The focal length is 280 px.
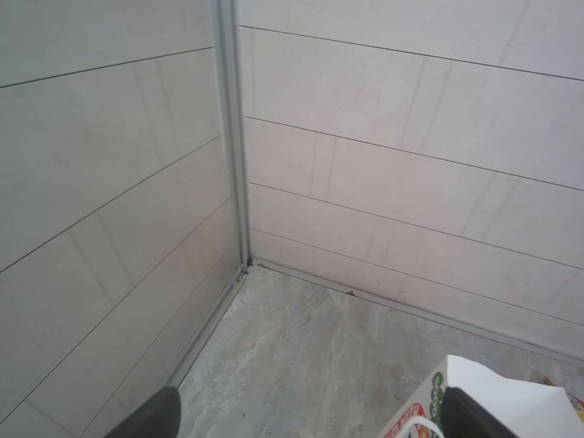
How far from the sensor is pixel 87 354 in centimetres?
33.9

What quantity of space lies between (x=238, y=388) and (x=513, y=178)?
570 mm

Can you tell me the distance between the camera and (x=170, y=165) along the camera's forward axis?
0.40m

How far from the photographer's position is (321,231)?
2.068 feet

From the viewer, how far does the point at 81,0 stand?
26.6 cm

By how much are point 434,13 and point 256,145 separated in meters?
0.35

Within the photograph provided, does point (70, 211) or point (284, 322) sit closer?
point (70, 211)

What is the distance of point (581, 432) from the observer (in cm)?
20.3

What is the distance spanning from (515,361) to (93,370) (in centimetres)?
74.1

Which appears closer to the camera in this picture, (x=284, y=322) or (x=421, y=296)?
(x=284, y=322)

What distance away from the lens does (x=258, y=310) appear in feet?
1.95

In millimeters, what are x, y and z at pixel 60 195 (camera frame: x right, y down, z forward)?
(-219, -20, 279)

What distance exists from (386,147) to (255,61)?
0.26m

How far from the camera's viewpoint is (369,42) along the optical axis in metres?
0.42

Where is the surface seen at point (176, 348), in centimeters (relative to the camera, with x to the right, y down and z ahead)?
(-21.8, 23.0, 51.8)

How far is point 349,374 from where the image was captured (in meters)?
0.49

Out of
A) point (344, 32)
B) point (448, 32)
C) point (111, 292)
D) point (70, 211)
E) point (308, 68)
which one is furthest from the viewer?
point (308, 68)
